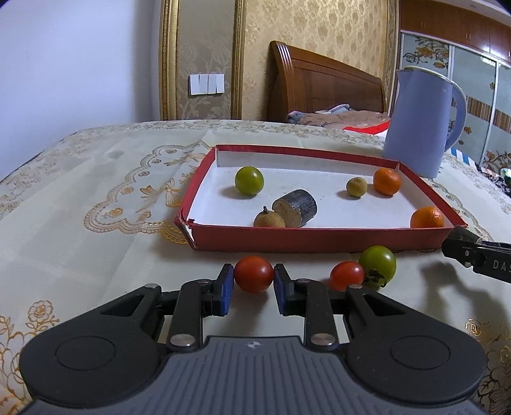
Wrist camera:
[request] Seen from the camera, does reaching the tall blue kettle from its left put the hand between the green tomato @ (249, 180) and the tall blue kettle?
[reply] Yes.
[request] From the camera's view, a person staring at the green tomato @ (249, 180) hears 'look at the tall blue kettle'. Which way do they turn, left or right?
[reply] Right.
